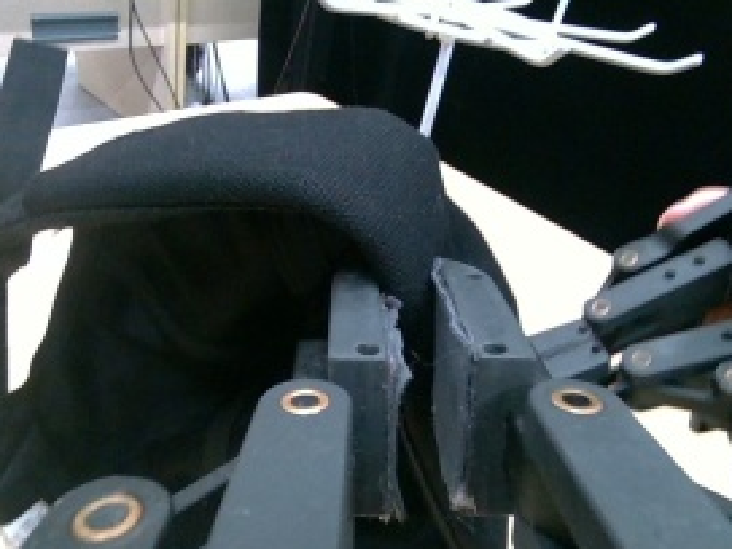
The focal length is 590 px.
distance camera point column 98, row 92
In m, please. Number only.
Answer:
1.776
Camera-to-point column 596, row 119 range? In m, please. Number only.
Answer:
1.116
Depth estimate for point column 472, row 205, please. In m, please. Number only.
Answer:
0.575
